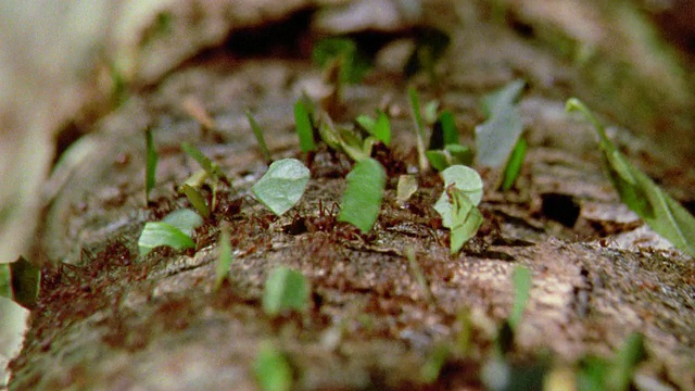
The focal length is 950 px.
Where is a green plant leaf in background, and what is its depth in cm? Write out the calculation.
Location: (418, 127)
Opposite edges: (413, 87), (424, 171)
Size in the image = sqrt((424 - 413)^2 + (171 - 87)^2) = 85 px
Real size ≈ 1.8 cm
Distance from the camera = focal length * real size / size in the image = 950 * 1.8 / 85 = 20.1 cm
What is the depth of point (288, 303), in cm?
15.4
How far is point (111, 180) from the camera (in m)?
0.23
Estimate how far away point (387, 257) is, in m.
0.17
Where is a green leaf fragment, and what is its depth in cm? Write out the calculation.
Location: (150, 164)
Opposite edges: (148, 201), (149, 128)
Size in the image = sqrt((149 - 148)^2 + (201 - 128)^2) = 73 px
Real size ≈ 1.6 cm
Distance from the camera = focal length * real size / size in the image = 950 * 1.6 / 73 = 20.8 cm
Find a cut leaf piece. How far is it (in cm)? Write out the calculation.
Location: (363, 194)
Opposite edges: (355, 226), (371, 159)
Size in the image = sqrt((371 - 355)^2 + (226 - 159)^2) = 69 px
Real size ≈ 1.2 cm
Distance from the camera = focal length * real size / size in the image = 950 * 1.2 / 69 = 16.5 cm
